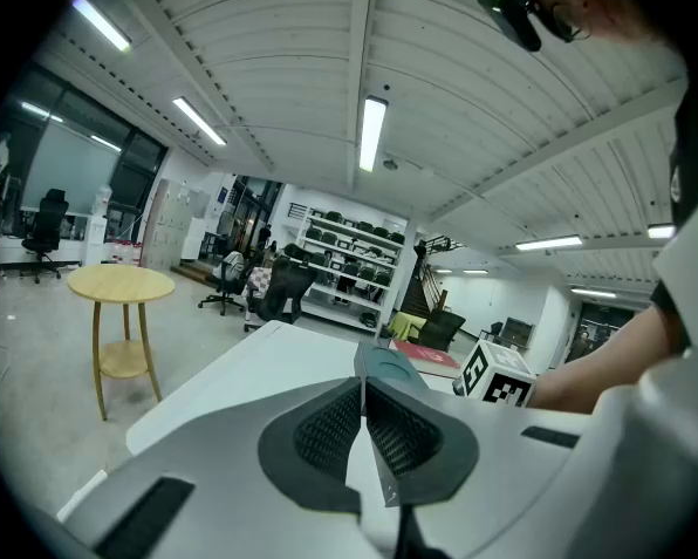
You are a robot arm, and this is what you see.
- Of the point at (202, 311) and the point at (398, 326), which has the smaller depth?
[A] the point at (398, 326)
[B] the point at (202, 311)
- B
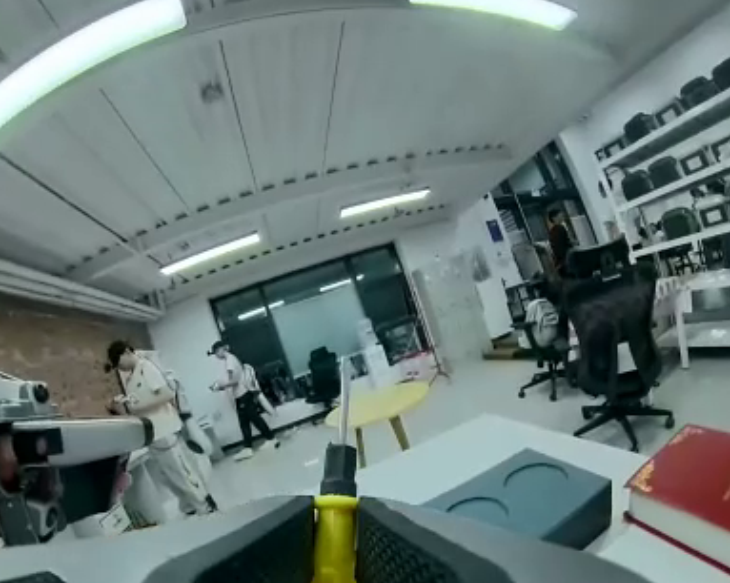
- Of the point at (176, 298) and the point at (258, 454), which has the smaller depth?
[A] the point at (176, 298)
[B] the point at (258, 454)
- B
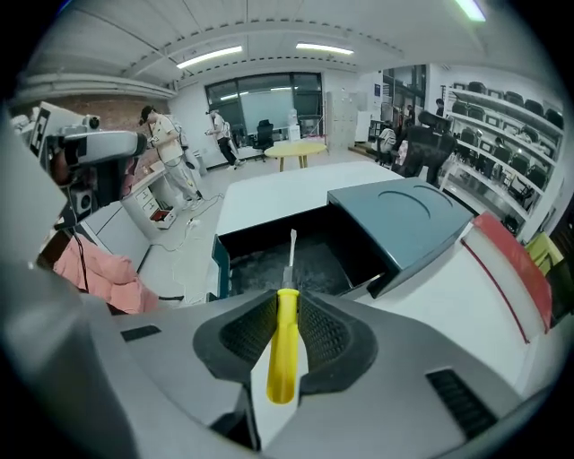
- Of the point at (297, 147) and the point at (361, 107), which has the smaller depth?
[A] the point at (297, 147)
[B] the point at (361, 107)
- A
